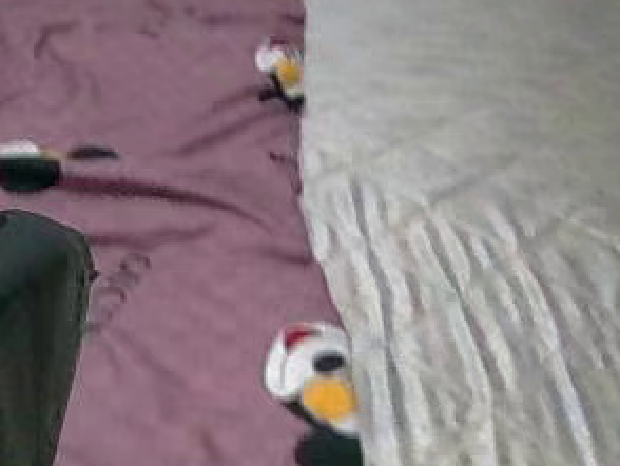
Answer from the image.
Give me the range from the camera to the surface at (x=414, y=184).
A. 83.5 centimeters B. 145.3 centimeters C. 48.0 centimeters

A

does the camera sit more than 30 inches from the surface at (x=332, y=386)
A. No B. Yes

A

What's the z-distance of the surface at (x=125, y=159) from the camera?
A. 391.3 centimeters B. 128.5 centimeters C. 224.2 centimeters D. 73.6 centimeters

D

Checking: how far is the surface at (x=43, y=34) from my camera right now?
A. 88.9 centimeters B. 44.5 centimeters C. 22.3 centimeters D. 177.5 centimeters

A

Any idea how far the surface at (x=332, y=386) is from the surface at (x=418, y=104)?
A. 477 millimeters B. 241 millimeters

A

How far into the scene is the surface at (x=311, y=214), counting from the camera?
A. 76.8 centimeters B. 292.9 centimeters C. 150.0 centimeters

A

